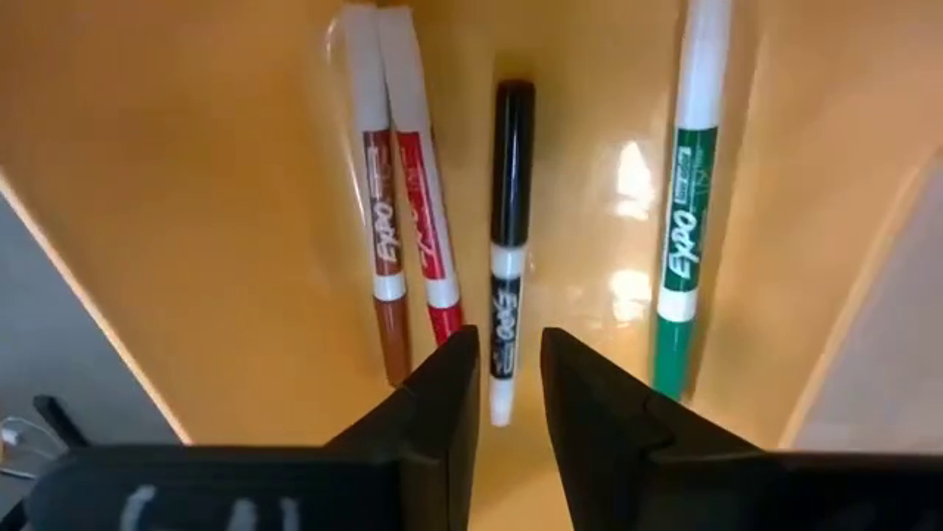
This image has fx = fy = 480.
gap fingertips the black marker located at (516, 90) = 6.6 cm
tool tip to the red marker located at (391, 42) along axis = 3.5 cm
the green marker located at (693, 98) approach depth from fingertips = 2.4 cm
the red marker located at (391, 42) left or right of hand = left
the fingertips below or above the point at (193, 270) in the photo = below
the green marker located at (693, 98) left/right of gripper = right
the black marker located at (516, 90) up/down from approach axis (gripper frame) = 5.7 cm up
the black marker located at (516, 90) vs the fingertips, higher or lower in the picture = higher
